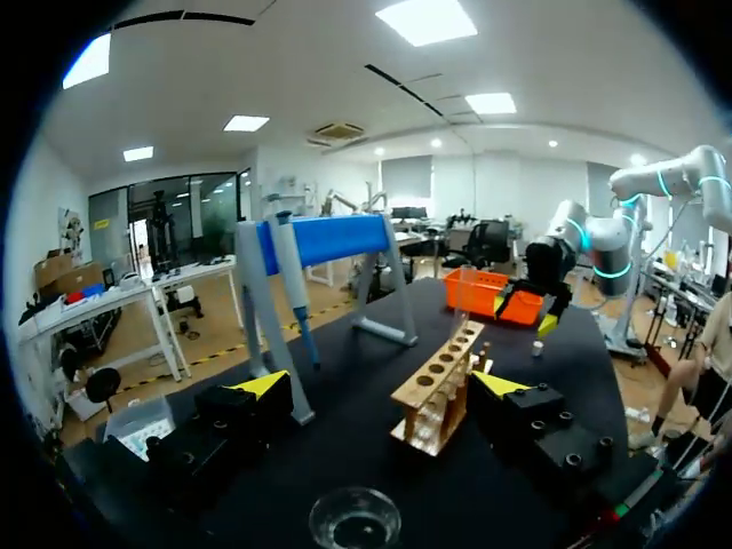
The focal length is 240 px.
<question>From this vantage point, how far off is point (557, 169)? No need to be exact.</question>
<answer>The depth is 3.5 m.</answer>
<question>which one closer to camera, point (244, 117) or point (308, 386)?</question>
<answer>It looks like point (308, 386) is nearer.</answer>
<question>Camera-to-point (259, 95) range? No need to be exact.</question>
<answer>2.0 m or so.</answer>
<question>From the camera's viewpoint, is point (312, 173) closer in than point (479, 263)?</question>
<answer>no</answer>
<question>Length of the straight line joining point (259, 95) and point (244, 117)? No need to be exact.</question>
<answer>The distance is about 0.6 m.</answer>
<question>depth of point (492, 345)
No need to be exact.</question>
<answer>Close to 0.5 m.</answer>
